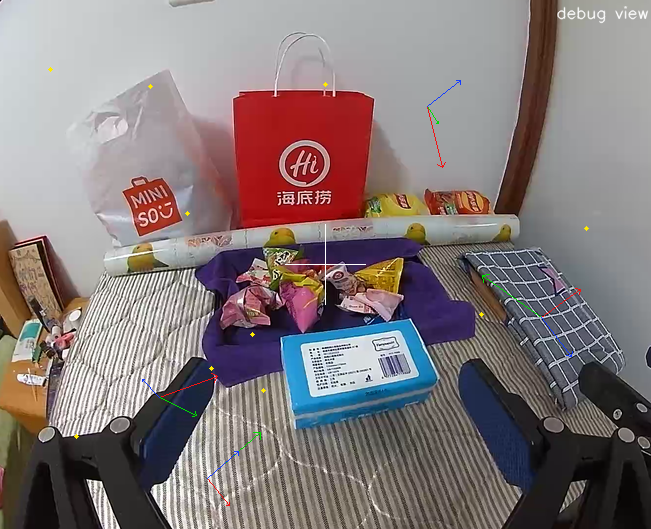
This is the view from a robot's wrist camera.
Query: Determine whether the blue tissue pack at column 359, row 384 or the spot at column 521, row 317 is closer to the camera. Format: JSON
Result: {"answer": "blue tissue pack at column 359, row 384"}
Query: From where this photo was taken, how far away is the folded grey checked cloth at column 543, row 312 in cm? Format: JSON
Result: {"answer_cm": 41.2}
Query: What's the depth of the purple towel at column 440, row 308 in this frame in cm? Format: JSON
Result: {"answer_cm": 40.7}
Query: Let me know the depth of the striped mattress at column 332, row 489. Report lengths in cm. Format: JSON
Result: {"answer_cm": 23.5}
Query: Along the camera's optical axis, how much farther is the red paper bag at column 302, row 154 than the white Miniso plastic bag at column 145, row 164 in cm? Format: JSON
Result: {"answer_cm": 8.8}
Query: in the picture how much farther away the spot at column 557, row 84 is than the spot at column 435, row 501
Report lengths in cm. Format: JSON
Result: {"answer_cm": 26.5}
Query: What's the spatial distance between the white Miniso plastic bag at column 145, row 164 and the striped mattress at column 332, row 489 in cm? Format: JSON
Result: {"answer_cm": 49.3}
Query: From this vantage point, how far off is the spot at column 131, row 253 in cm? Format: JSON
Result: {"answer_cm": 44.4}
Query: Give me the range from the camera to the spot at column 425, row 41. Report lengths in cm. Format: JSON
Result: {"answer_cm": 48.8}
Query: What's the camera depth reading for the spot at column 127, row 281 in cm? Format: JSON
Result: {"answer_cm": 45.8}
